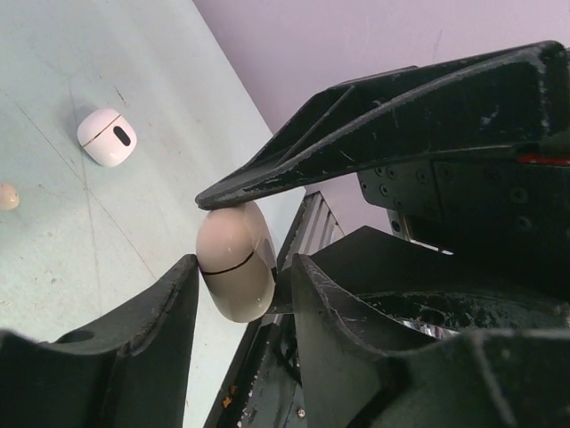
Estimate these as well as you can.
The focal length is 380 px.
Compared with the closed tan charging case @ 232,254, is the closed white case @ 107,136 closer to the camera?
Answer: Nope.
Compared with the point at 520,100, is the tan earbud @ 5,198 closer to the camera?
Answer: Nope.
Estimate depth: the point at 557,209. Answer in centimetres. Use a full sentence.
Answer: From where the picture was taken, the point at 557,209 is about 11.5 centimetres away.
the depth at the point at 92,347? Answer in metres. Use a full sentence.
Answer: In this image, the depth of the point at 92,347 is roughly 0.058 metres.
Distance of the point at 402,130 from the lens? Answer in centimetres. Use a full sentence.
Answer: The estimated depth of the point at 402,130 from the camera is 11.8 centimetres.
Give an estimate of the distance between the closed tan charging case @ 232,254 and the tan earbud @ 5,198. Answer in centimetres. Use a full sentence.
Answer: The segment joining the closed tan charging case @ 232,254 and the tan earbud @ 5,198 has a length of 18.0 centimetres.
